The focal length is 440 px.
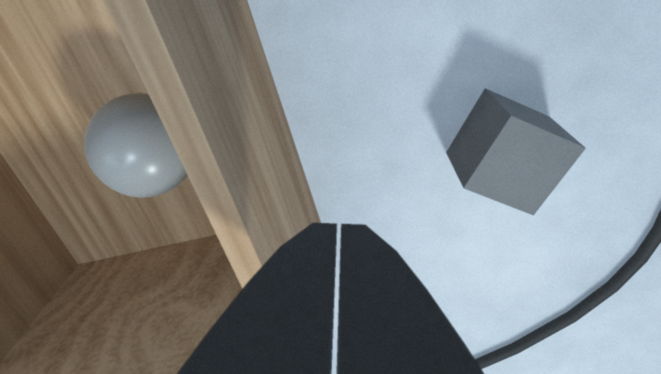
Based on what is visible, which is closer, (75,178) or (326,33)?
(326,33)

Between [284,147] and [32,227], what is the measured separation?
5.03 inches

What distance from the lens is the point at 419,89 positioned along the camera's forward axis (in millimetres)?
180

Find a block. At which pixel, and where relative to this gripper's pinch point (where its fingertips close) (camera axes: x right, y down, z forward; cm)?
[511, 153], offset (6.3, -2.5, 4.4)

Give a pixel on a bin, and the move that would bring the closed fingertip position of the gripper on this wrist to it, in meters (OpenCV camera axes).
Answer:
(104, 244), offset (-0.115, 0.015, 0.103)

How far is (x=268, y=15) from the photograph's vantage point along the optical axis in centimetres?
16.7

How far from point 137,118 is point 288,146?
0.186ft

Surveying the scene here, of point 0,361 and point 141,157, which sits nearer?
point 141,157

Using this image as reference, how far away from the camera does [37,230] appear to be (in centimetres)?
20.5

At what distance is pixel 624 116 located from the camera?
18.5 centimetres

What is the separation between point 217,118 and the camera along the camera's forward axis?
0.107m

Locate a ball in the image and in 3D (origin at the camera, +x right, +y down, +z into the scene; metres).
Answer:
(132, 148), at (-0.068, -0.013, 0.150)

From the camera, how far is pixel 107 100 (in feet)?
0.596

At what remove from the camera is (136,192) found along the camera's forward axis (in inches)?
6.35

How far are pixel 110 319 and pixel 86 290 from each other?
0.109 feet

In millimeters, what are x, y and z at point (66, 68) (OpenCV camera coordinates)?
(-105, -47, 175)

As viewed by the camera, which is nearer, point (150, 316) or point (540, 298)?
point (150, 316)

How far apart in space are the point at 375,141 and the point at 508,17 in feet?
0.230

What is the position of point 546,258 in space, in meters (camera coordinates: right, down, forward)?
(0.110, 0.036, 0.223)

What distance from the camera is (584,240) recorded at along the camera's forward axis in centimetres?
21.7
